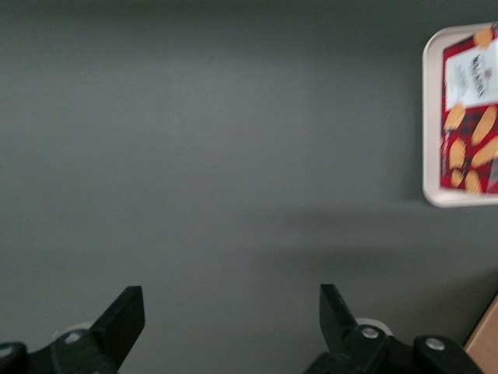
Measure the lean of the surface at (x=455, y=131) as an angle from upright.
17°.
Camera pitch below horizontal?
81°.
